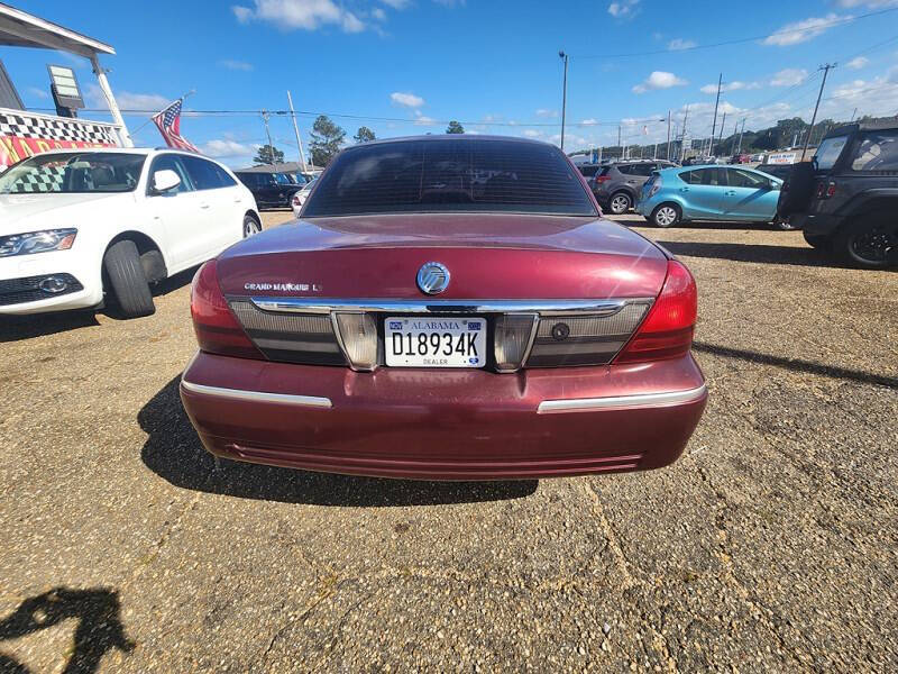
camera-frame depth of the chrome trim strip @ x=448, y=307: 5.0 ft.
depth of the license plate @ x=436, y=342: 5.2 ft.
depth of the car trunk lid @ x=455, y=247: 5.2 ft.
